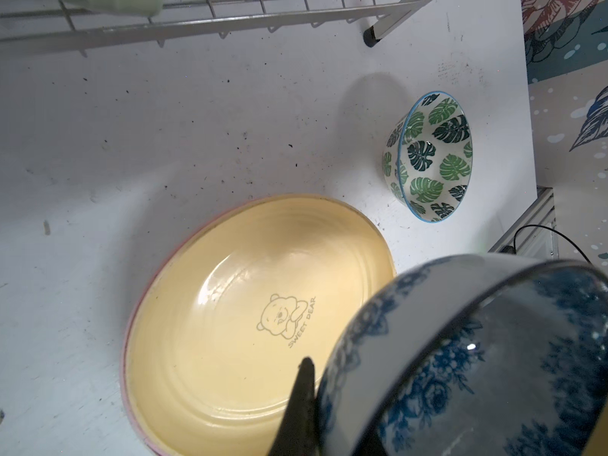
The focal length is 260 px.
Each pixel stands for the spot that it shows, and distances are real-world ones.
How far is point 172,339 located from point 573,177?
74.0 centimetres

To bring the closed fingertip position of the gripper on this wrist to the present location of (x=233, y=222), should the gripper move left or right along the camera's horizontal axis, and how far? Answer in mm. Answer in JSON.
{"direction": "left", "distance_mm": 49}

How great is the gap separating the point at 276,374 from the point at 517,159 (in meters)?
0.529

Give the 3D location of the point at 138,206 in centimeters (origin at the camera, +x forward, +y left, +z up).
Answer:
(18.9, 11.5, 1.4)

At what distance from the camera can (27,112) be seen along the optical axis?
160 mm

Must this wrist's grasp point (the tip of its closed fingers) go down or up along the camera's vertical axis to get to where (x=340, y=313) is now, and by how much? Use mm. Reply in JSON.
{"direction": "down", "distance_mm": 24}

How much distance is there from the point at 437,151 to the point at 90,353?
14.38 inches

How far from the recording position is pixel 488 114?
0.383 metres

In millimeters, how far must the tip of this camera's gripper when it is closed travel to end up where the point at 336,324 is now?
149

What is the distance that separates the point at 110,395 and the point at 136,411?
0.053 meters

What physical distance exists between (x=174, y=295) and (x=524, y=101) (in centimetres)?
61.4

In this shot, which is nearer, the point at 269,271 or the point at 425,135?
the point at 269,271

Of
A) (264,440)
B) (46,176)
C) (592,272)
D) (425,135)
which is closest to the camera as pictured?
(592,272)

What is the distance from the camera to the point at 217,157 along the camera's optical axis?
20.9 centimetres

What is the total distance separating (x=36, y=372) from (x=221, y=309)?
0.112 metres

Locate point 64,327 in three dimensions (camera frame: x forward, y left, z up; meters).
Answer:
(0.179, 0.152, -0.060)

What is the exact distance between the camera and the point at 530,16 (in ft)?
1.454

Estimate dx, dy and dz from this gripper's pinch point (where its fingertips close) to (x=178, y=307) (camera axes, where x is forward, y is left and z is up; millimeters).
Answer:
(73, 85, 3)

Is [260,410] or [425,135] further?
[425,135]

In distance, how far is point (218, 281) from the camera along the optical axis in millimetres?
183

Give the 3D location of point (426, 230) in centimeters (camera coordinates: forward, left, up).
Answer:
(33.9, -17.0, -0.3)

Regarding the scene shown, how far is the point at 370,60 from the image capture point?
267mm

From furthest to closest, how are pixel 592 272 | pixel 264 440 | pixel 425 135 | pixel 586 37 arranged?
1. pixel 586 37
2. pixel 425 135
3. pixel 264 440
4. pixel 592 272

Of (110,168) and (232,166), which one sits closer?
(110,168)

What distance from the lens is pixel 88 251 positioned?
0.590 ft

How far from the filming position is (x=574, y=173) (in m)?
0.486

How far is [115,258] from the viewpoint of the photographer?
187 millimetres
